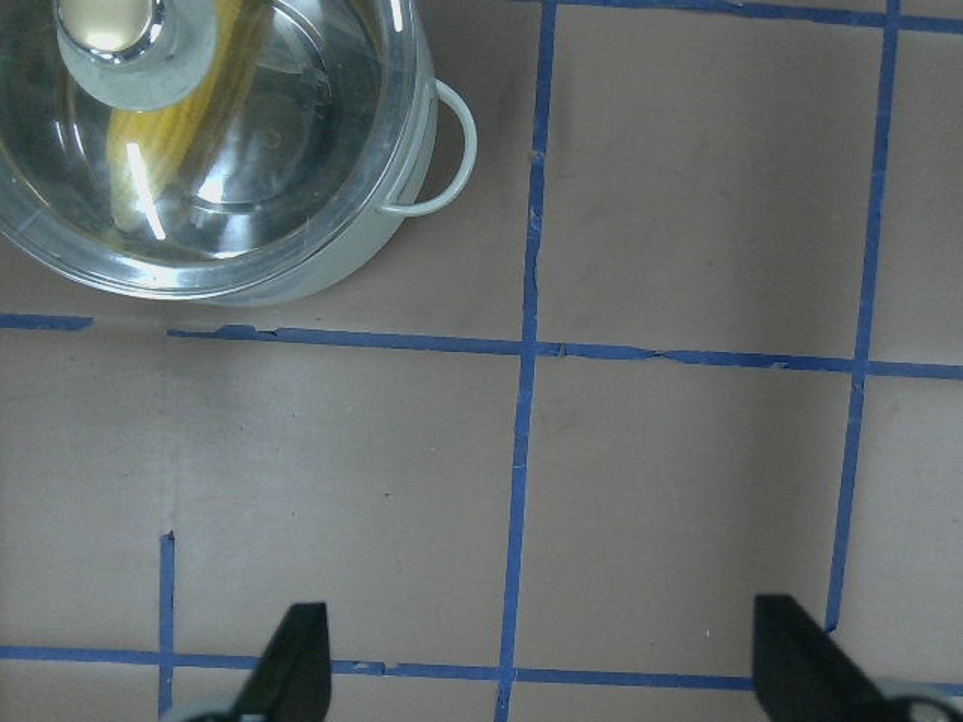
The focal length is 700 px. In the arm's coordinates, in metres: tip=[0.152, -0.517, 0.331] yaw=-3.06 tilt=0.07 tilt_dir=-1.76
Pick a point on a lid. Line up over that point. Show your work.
Lid: at (202, 194)
Going straight down, the gripper lands at: (495, 431)
Gap right in the picture ≈ -0.177 m
Gap up in the picture ≈ 0.156 m
Picture right, in the arm's axes = (cos(yaw), sin(yaw)) = (cos(-3.06), sin(-3.06)) = (-0.997, -0.082)
Picture up, in the arm's axes = (-sin(yaw), cos(yaw)) = (0.082, -0.997)
Move = gap right * picture right + gap up * picture up = -0.177 * (-0.997, -0.082) + 0.156 * (0.082, -0.997) = (0.189, -0.141) m
Target = tip + move = (0.152, -0.517) + (0.189, -0.141) = (0.341, -0.658) m
Length of the move = sqrt(0.189^2 + (-0.141)^2) = 0.236 m
Lined up to begin with (within 0.02 m)? 0.236 >= 0.02, so no
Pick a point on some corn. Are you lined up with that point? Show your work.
Corn: at (178, 136)
Going straight down, the gripper lands at: (495, 431)
Gap right in the picture ≈ -0.179 m
Gap up in the picture ≈ 0.183 m
Picture right, in the arm's axes = (cos(yaw), sin(yaw)) = (cos(-3.06), sin(-3.06)) = (-0.997, -0.082)
Picture up, in the arm's axes = (-sin(yaw), cos(yaw)) = (0.082, -0.997)
Move = gap right * picture right + gap up * picture up = -0.179 * (-0.997, -0.082) + 0.183 * (0.082, -0.997) = (0.193, -0.168) m
Target = tip + move = (0.152, -0.517) + (0.193, -0.168) = (0.345, -0.685) m
Length of the move = sqrt(0.193^2 + (-0.168)^2) = 0.256 m
Lined up (within 0.02 m)? 0.256 >= 0.02, so no
